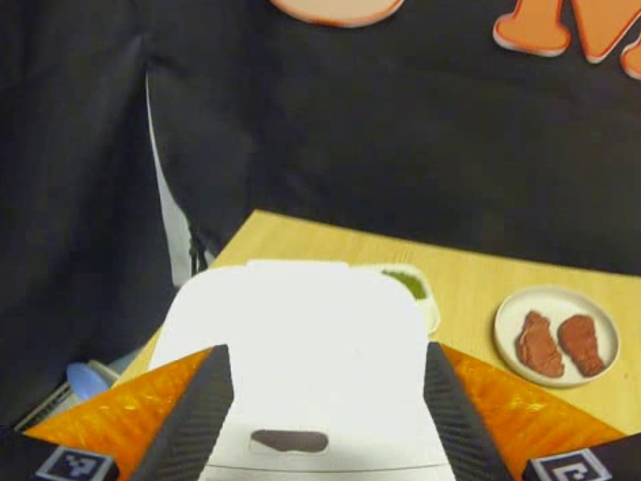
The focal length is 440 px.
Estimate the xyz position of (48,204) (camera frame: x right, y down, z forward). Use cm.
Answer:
(-53.1, -6.1, 72.8)

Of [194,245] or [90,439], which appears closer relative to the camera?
[90,439]

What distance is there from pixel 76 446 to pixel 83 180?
0.875 metres

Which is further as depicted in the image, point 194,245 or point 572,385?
point 194,245

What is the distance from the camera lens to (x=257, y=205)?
3.384 feet

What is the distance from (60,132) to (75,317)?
491mm

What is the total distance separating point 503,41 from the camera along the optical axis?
21.43 inches

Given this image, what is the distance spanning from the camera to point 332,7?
628mm

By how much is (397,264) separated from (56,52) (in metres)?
0.759

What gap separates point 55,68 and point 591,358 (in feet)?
3.378

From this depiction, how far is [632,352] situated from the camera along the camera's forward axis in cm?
52.7

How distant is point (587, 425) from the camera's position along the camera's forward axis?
0.088m

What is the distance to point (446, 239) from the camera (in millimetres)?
842

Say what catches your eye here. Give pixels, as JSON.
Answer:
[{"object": "button", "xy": [289, 440]}, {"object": "rice cooker", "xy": [304, 352]}]

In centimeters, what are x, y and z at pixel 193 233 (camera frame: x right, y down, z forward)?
(-37.4, -1.8, 124.4)

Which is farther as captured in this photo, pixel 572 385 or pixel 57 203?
pixel 57 203

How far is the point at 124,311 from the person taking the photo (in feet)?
3.694

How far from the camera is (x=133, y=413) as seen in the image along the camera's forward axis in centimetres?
10.3
